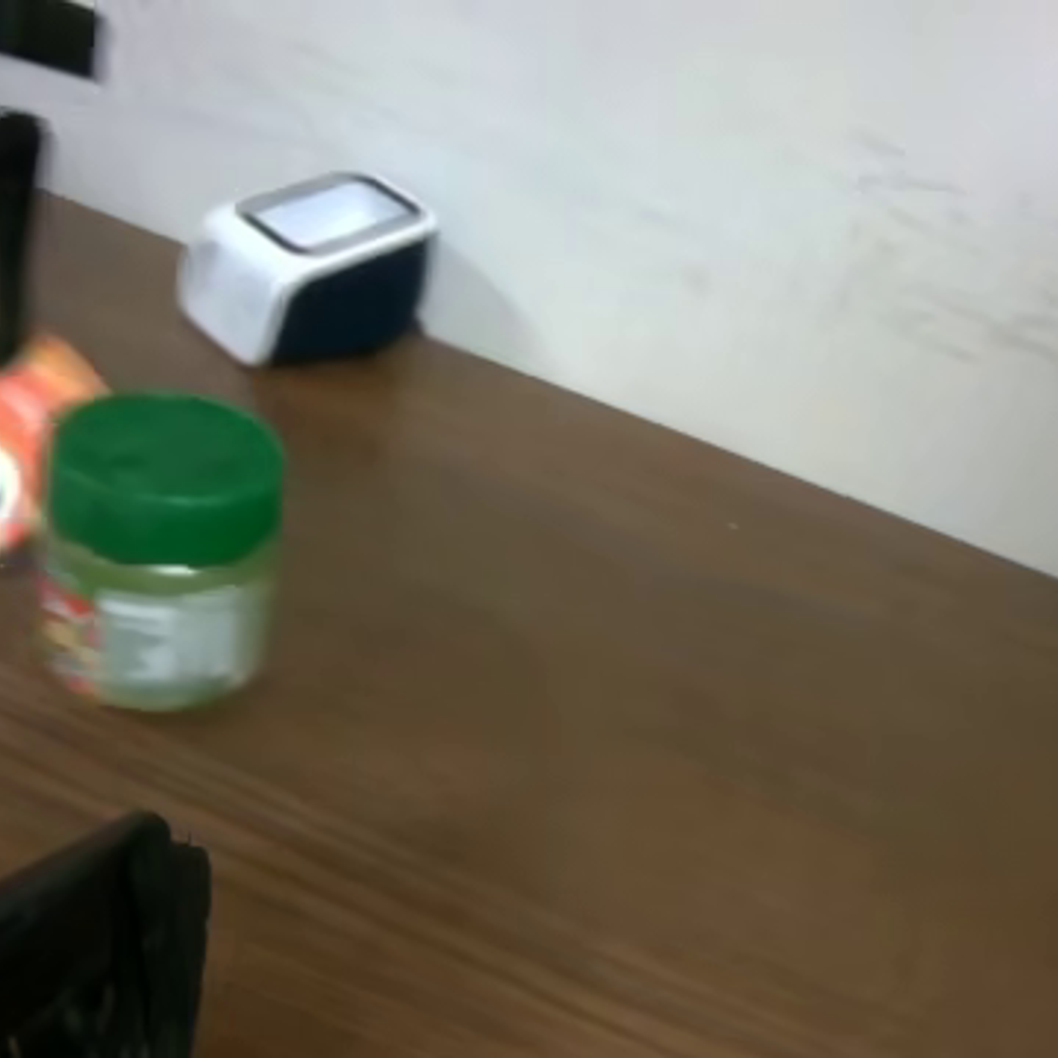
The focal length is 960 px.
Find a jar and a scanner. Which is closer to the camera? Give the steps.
Jar: at (163, 545), depth: about 26.9 cm
Scanner: at (312, 268), depth: about 50.8 cm
Depths: 26.9 < 50.8
Answer: jar
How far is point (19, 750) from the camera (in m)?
0.28
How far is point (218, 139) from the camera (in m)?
0.61
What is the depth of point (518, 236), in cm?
60.5
